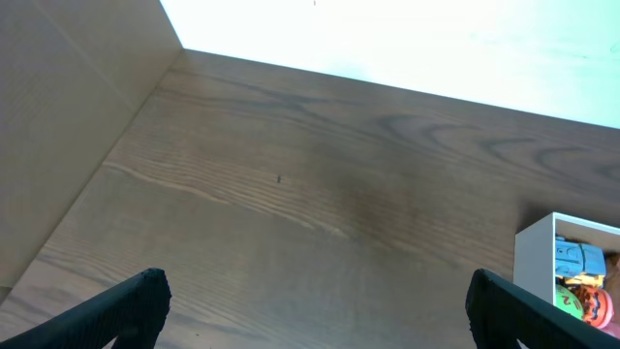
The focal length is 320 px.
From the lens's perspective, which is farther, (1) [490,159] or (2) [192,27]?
(2) [192,27]

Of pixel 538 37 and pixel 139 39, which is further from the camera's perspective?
pixel 139 39

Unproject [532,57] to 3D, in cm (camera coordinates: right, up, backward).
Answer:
(37.3, 19.8, -52.7)

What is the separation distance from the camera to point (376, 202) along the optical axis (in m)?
0.556

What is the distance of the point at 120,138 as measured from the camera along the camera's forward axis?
0.658 m

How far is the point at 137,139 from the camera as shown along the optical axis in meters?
0.654

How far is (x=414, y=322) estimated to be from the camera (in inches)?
18.20

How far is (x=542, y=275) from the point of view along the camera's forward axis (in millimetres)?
402

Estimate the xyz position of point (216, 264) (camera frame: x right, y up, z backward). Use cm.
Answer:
(-15.9, -14.9, -52.1)

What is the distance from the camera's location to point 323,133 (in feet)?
2.074

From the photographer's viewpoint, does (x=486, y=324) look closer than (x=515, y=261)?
Yes

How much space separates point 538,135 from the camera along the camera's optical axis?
1.972 feet

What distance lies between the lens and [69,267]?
53.3 centimetres

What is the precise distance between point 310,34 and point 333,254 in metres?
0.427

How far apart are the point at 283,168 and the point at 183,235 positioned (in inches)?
8.40

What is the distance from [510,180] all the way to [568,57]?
218 mm

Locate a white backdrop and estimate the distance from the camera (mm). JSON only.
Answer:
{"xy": [388, 39], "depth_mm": 581}

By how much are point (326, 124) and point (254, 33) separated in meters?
0.253
